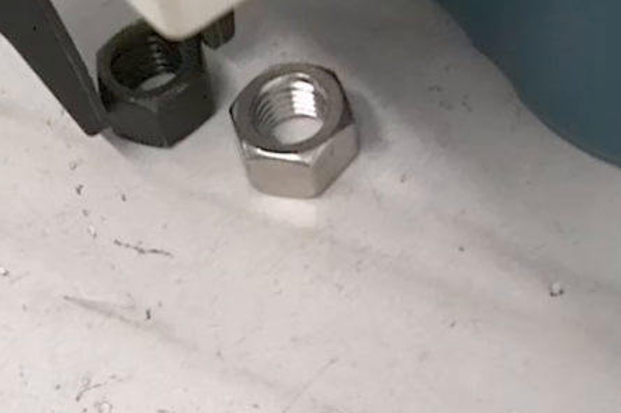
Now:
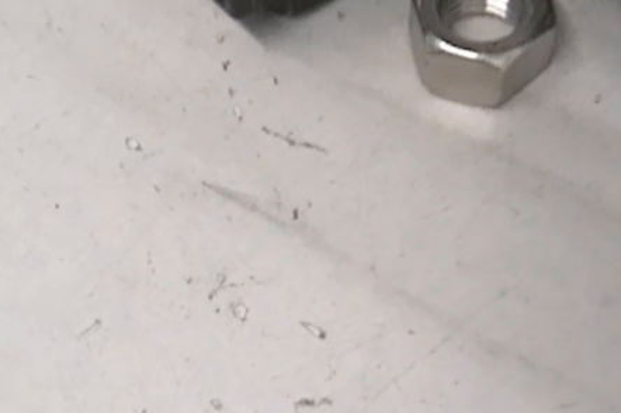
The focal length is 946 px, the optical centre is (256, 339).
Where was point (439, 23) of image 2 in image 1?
[253, 132]
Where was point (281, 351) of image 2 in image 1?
out of view
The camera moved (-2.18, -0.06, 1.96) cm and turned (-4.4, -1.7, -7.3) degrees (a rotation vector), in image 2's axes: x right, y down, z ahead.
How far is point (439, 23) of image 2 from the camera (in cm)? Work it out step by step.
In image 1: (253, 132)
Lens distortion: small, but non-square pixels can throw off triangulation
Estimated depth ≈ 17.1 cm
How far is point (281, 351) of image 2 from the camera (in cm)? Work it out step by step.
In image 1: out of view, so can't triangulate
Estimated depth ≈ 16.3 cm
